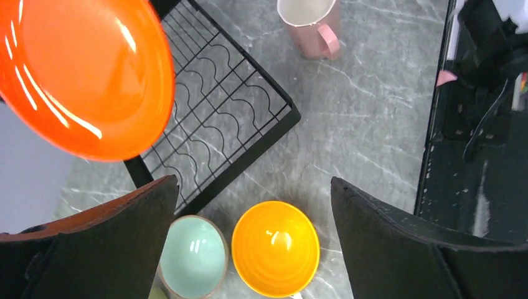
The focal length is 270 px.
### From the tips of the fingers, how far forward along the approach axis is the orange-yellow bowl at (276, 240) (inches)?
2.7 inches

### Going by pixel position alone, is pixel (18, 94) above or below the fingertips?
above

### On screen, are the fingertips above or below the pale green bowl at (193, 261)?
above

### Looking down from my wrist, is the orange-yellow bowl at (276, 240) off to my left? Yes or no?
no

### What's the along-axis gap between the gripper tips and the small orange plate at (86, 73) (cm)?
9.5 centimeters

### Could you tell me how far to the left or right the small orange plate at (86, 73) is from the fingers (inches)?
left: 5.2 inches

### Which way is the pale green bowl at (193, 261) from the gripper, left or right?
left

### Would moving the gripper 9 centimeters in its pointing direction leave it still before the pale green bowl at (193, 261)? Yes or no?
no

